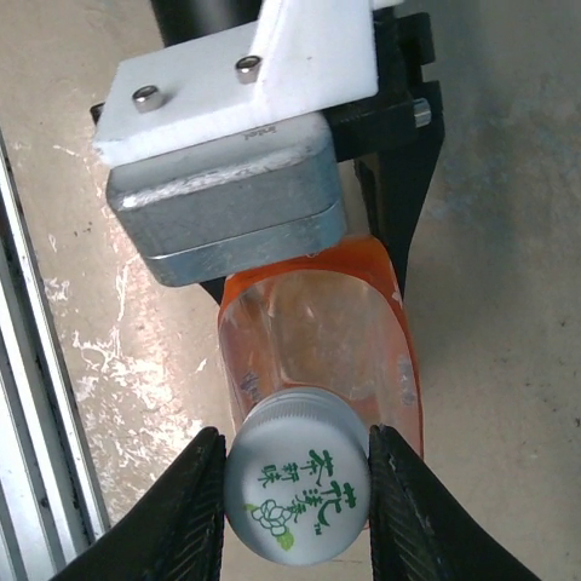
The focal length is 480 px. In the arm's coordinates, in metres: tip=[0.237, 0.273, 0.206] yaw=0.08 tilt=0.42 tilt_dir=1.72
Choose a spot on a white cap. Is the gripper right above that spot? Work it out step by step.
White cap: at (297, 494)
Where the gripper would land: (298, 449)
Offset right in the image ≈ 0.000 m
Offset up in the image ≈ -0.007 m
Image right, in the arm's axes = (cos(yaw), sin(yaw)) = (cos(0.08), sin(0.08)) = (0.997, 0.080)
Image up, in the arm's axes = (-sin(yaw), cos(yaw)) = (-0.080, 0.997)
Move = offset right · image right + offset up · image up = 0.000 · (0.997, 0.080) + (-0.007) · (-0.080, 0.997) = (0.001, -0.007) m
New position = tip + move = (0.237, 0.273) + (0.001, -0.007) = (0.238, 0.266) m
Distance to move = √(0.001² + (-0.007)²) = 0.007 m
Lined up (within 0.02 m)? 0.007 < 0.02, so yes
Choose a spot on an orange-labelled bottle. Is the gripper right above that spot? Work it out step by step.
Orange-labelled bottle: at (321, 321)
Where the gripper would land: (298, 449)
Offset right in the image ≈ 0.005 m
Offset up in the image ≈ 0.018 m
Image right, in the arm's axes = (cos(yaw), sin(yaw)) = (cos(0.08), sin(0.08)) = (0.997, 0.080)
Image up, in the arm's axes = (-sin(yaw), cos(yaw)) = (-0.080, 0.997)
Move = offset right · image right + offset up · image up = 0.005 · (0.997, 0.080) + 0.018 · (-0.080, 0.997) = (0.004, 0.018) m
New position = tip + move = (0.237, 0.273) + (0.004, 0.018) = (0.241, 0.291) m
Distance to move = √(0.004² + 0.018²) = 0.018 m
Lined up (within 0.02 m)? 0.018 < 0.02, so yes
